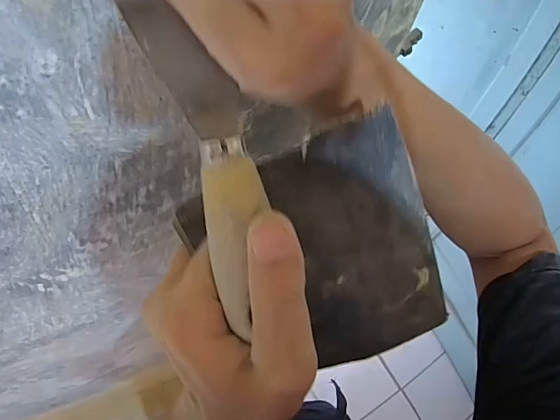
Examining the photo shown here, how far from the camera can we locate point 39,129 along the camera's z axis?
8.84 inches

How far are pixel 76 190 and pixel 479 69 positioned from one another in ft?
4.43

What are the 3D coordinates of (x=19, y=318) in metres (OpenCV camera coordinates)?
(-0.274, 0.123, 0.404)

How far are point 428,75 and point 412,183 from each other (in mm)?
1418

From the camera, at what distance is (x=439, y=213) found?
0.33m

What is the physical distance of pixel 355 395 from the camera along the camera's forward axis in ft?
5.24

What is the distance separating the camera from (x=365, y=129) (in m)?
0.20

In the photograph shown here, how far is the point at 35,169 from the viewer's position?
248 millimetres

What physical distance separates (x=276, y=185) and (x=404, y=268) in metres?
0.09

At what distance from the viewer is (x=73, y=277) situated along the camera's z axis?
1.309ft

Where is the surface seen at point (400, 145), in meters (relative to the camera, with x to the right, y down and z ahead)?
(0.059, -0.030, 0.205)

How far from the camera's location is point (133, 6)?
0.469 feet

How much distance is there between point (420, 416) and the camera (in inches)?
62.36

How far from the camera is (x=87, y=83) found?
22.1cm

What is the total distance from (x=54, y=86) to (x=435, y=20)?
144.6cm

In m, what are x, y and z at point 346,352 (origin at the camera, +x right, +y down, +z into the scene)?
(0.042, 0.084, 0.251)

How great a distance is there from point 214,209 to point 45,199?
17.7 cm
